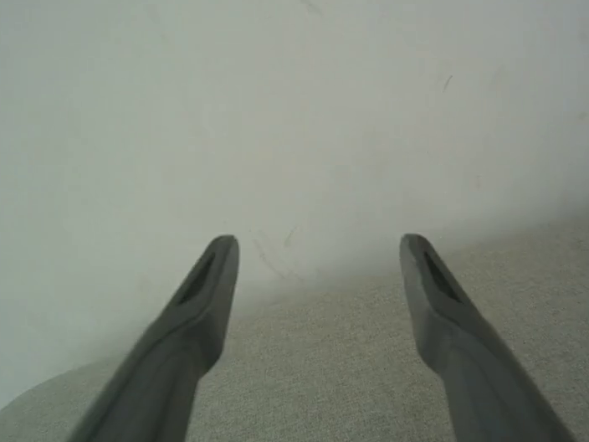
Query: Which of these two is further from the camera: the white wall at (302, 23), point (126, 336)?
Result: point (126, 336)
Query: Which of these two is further from the camera: point (9, 215), point (202, 100)?
Result: point (9, 215)
Query: Which of these two is further from the camera: point (375, 155), point (58, 347)?
Result: point (58, 347)
Query: Which of these two is further from the camera: point (529, 344), point (467, 40)?
Result: point (467, 40)
